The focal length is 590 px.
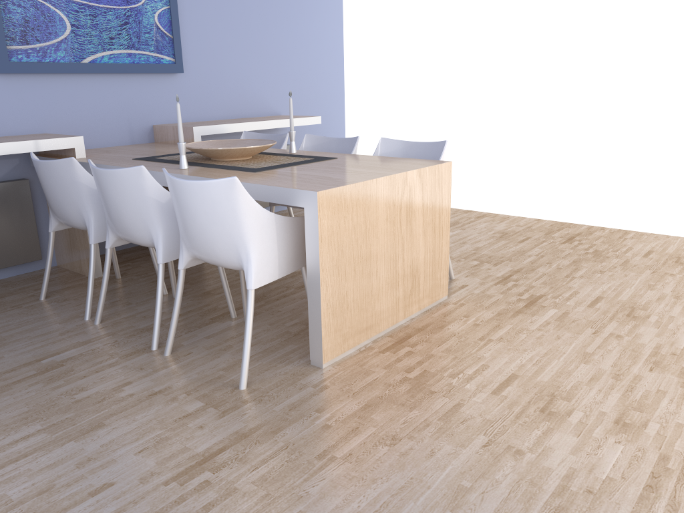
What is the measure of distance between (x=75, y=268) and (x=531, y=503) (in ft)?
10.1

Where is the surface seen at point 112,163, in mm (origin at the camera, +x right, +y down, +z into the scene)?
(-1200, -484, 3098)

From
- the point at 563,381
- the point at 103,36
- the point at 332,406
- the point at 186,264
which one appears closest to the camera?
the point at 332,406

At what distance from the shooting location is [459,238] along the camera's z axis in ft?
14.1

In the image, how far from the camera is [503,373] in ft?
7.57

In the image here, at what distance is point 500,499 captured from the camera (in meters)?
1.61

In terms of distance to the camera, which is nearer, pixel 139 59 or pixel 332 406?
pixel 332 406

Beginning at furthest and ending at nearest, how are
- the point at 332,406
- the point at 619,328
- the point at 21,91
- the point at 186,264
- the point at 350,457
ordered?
the point at 21,91 → the point at 619,328 → the point at 186,264 → the point at 332,406 → the point at 350,457

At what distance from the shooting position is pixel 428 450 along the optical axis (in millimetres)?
1836

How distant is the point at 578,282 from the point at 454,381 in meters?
1.43

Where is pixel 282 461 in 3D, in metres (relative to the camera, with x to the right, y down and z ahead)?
(-0.18, 0.62, 1.80)

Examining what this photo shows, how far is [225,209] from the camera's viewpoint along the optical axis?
214cm

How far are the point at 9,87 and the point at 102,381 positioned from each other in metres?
2.12

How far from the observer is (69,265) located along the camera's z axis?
3739mm

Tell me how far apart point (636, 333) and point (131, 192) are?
2287 mm

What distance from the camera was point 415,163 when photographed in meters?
2.85

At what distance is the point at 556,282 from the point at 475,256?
24.8 inches

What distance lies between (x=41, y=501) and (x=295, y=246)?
121 centimetres

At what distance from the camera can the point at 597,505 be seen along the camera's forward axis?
1586 millimetres

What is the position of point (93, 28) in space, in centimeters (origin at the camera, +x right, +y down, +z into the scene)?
(-156, -143, 371)

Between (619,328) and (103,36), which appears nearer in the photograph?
(619,328)

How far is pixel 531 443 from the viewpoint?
186cm

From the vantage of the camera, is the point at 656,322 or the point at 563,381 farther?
the point at 656,322
